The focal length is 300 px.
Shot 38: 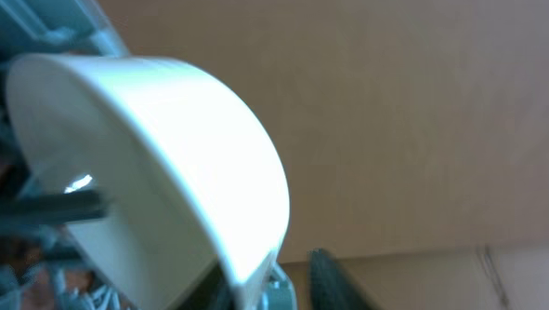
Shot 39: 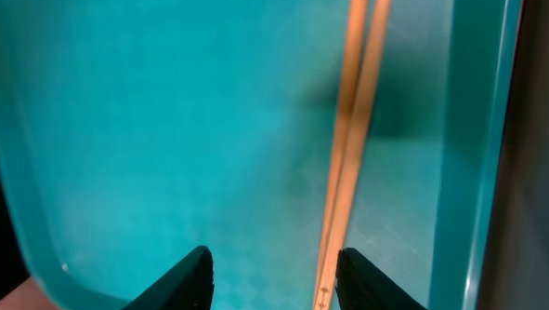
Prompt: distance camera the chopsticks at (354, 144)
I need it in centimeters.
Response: 13.9

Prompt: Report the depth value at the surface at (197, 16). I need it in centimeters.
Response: 15.1

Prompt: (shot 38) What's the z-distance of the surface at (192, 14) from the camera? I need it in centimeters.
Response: 21.8

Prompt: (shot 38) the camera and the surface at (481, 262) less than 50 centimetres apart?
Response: no

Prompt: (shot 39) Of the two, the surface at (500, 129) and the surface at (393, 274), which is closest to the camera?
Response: surface at (500, 129)

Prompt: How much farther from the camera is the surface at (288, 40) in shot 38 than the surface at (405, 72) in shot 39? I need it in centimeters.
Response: 10.7

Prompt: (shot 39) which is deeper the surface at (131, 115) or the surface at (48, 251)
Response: surface at (48, 251)

